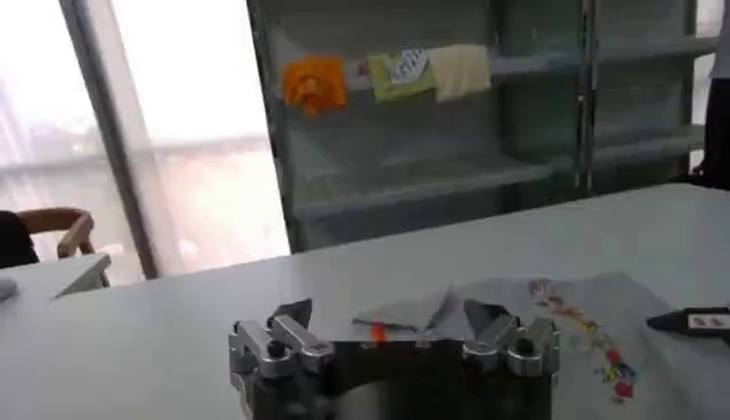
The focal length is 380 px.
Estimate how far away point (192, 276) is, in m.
0.60
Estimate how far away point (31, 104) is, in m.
1.53
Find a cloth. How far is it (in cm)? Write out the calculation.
Position in the image: (460, 62)
Edge pixels: (456, 44), (465, 95)
Span in pixels = √((465 - 456)² + (95 - 44)²) = 52 px
Actual span ≈ 15.5 cm
Depth = focal length × actual span / span in pixels = 380 × 15.5 / 52 = 113.3 cm
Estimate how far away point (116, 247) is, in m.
1.72
